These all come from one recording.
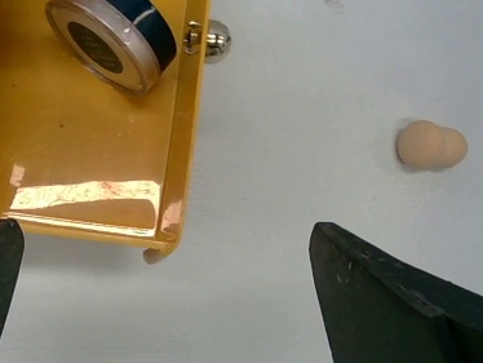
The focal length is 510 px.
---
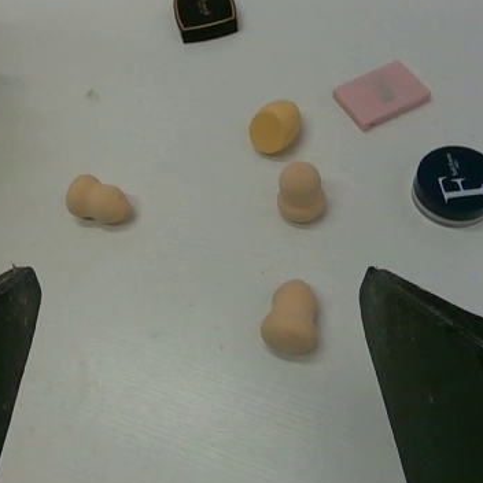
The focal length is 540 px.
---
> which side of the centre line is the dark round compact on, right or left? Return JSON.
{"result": "right"}
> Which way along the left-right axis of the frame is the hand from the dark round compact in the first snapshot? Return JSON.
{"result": "right"}
